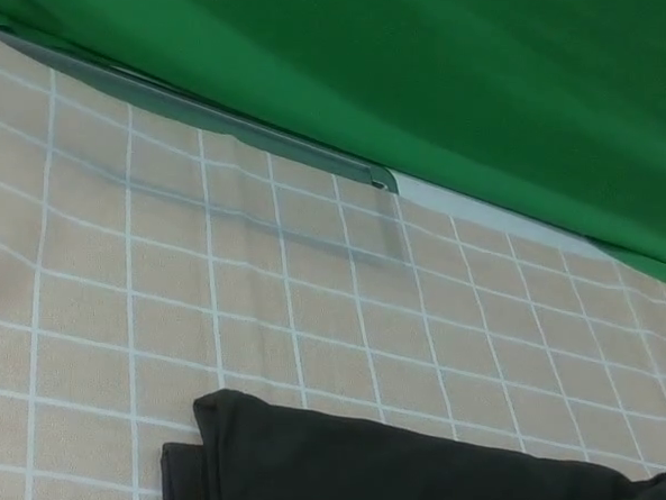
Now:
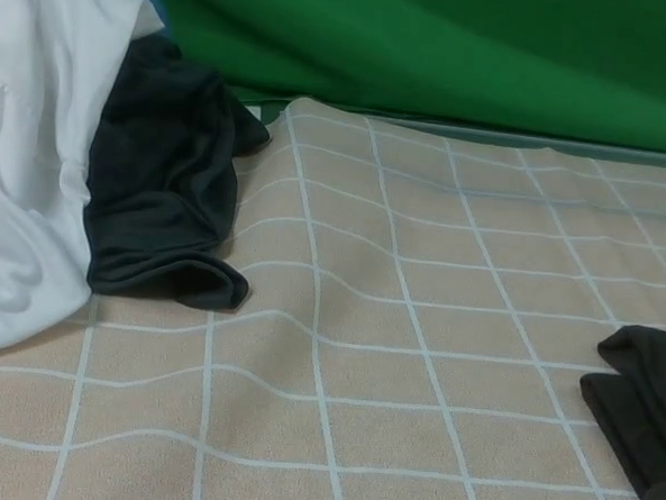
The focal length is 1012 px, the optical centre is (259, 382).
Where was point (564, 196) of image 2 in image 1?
[227, 199]
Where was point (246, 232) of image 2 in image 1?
out of view
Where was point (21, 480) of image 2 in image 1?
out of view
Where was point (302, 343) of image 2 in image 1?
out of view
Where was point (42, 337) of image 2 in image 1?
out of view
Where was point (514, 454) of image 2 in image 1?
out of view
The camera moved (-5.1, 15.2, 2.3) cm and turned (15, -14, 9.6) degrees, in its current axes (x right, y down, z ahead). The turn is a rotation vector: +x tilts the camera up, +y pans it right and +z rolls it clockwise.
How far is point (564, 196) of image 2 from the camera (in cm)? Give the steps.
Same point in image 1: (227, 199)
Lens distortion: small
Without the rotation = (227, 199) rotated by (-15, 14, -9.6) degrees = (468, 452)
Parallax in y = 452 − 196 = 256 px
Pixels from centre = 452 − 382 = 70 px
Depth = (focal length × move down − pixels from centre × move ahead) / parallax = (1012 × 15.2 − 70 × 2.3) / 256 = (15382.4 − 161) / 256 = 15221.4 / 256 = 59.5 cm
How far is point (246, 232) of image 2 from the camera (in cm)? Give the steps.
Same point in image 1: out of view, so can't triangulate
Depth ≈ 50.3 cm
